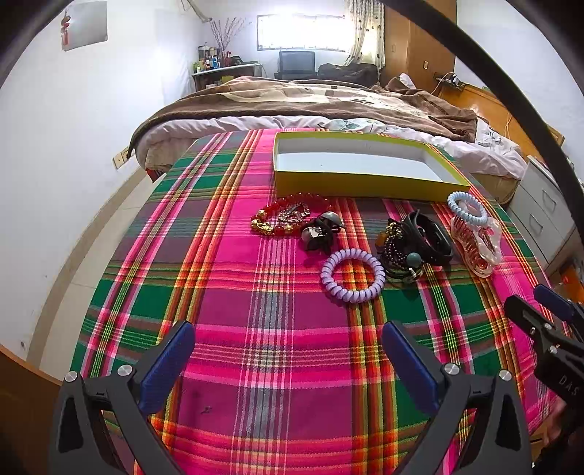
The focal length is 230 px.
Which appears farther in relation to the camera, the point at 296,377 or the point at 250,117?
the point at 250,117

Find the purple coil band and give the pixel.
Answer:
(352, 275)

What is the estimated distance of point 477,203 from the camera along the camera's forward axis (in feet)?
0.618

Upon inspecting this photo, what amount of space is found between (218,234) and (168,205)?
10.3 cm

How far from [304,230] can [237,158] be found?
0.217 m

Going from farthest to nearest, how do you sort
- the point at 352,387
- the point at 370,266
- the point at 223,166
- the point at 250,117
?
the point at 250,117 → the point at 223,166 → the point at 370,266 → the point at 352,387

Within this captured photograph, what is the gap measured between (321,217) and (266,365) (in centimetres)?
13.2

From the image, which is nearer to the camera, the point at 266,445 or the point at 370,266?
the point at 266,445

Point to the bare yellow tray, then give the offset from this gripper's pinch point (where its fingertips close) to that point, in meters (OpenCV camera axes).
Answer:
(365, 183), offset (0.088, -0.118, 0.108)

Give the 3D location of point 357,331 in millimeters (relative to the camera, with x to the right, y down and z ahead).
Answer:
(48, 54, 149)

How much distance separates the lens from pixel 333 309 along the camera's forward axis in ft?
0.530

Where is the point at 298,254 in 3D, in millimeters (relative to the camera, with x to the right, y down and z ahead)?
(8, -1, 197)

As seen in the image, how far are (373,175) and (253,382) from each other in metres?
0.232

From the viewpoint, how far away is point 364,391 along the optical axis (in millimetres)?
119

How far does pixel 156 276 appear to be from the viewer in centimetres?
18.0

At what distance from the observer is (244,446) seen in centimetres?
9.7

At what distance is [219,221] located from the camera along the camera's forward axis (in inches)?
9.02

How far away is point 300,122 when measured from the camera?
645 mm

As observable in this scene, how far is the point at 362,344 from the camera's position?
0.142 metres
